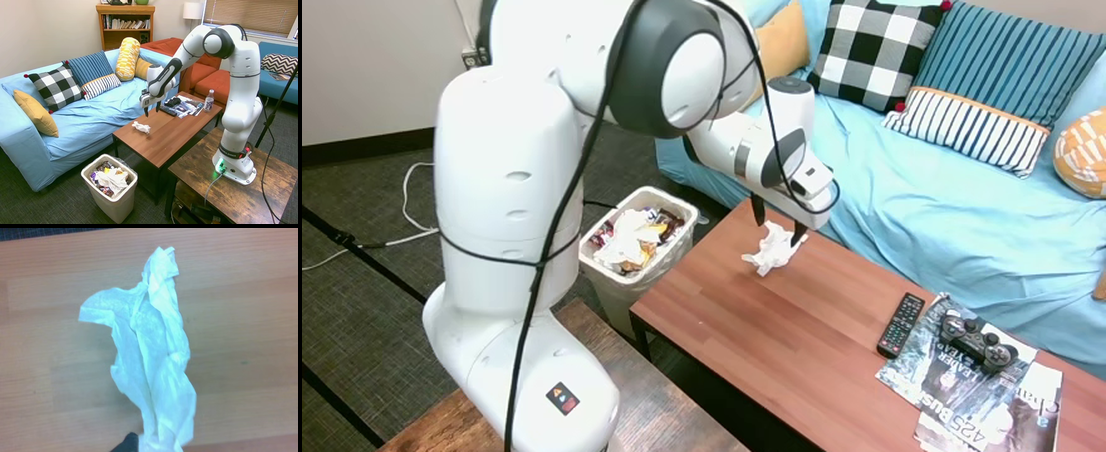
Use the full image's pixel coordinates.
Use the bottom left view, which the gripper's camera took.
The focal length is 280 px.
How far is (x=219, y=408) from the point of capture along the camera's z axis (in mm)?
250

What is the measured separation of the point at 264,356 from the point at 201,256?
0.109 m

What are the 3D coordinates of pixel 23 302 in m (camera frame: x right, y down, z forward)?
(-0.118, -0.036, 0.256)

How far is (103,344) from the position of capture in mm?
254

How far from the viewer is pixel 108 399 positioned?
0.250 m

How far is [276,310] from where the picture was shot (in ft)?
0.851

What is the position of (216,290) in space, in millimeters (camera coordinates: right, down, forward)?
(59, -48, 261)

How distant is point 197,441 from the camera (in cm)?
24.5

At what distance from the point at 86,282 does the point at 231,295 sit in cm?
13.4

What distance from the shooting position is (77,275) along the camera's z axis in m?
0.259

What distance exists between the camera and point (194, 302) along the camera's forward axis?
0.851ft

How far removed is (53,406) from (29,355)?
5.0 cm

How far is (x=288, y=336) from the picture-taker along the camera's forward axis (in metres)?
0.258

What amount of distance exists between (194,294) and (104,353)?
10.0 cm
